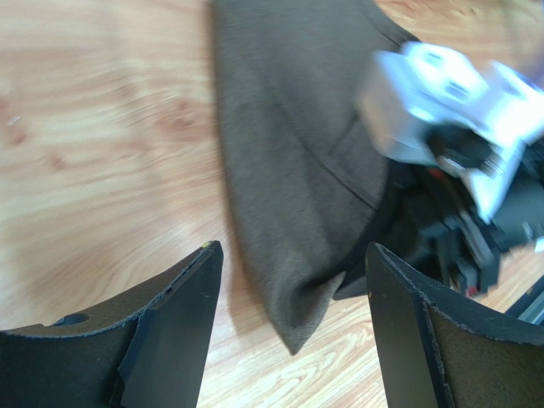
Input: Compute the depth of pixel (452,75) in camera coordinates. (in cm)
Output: 13.9 cm
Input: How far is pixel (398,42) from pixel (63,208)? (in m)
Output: 0.334 m
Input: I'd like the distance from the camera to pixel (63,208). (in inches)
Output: 7.7 in
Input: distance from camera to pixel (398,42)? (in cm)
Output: 36.5 cm
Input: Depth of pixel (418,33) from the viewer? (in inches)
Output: 15.3 in
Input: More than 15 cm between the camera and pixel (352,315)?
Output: yes
